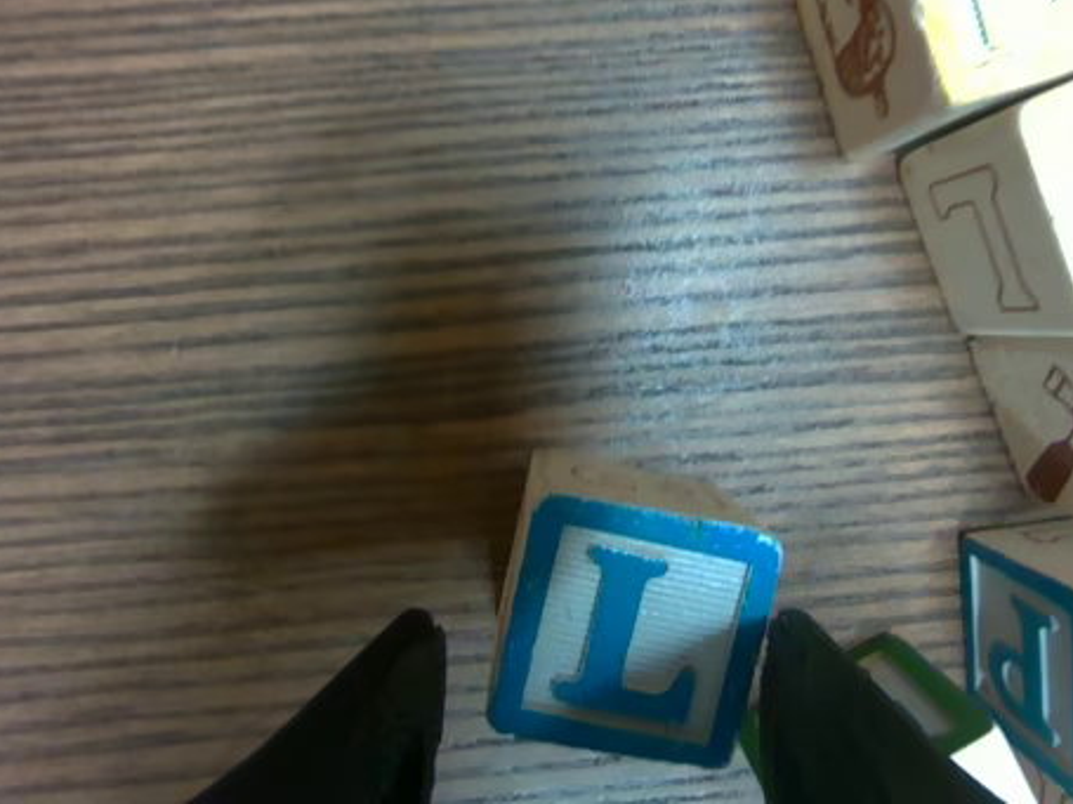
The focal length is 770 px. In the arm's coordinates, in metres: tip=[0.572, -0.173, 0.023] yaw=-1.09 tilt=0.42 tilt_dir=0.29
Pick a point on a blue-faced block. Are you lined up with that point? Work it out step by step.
Blue-faced block: at (644, 578)
Where the gripper would land: (583, 652)
Offset right in the picture: about 0.007 m
Offset up in the picture: about 0.011 m
Picture right, in the arm's axes = (cos(yaw), sin(yaw)) = (cos(-1.09), sin(-1.09)) = (0.462, -0.887)
Picture up, in the arm's axes = (-sin(yaw), cos(yaw)) = (0.887, 0.462)
Move = offset right * picture right + offset up * picture up = 0.007 * (0.462, -0.887) + 0.011 * (0.887, 0.462) = (0.013, -0.001) m
Goal = tip + move = (0.572, -0.173) + (0.013, -0.001) = (0.585, -0.174) m
Distance to move = sqrt(0.013^2 + (-0.001)^2) = 0.013 m
Lined up (within 0.02 m)? 0.013 < 0.02, so yes
